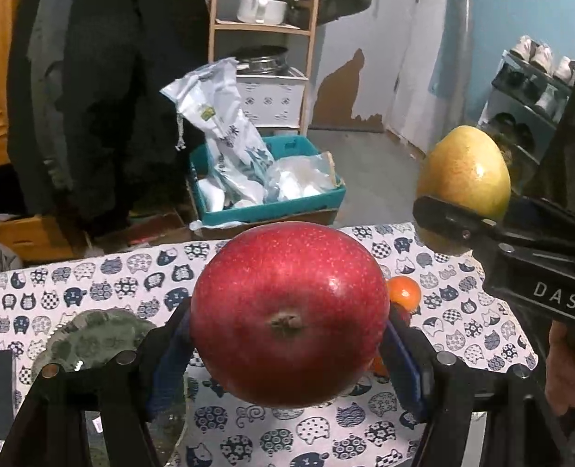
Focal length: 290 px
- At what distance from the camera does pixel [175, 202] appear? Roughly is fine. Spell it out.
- Eighty-one centimetres
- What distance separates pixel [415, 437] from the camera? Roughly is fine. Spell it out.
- Twenty-seven centimetres
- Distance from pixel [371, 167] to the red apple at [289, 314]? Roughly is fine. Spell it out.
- One hundred fifty-seven centimetres
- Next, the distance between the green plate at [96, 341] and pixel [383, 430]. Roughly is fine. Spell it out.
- Forty-two centimetres
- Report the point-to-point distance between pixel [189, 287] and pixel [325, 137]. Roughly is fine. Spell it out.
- One hundred fifty-four centimetres
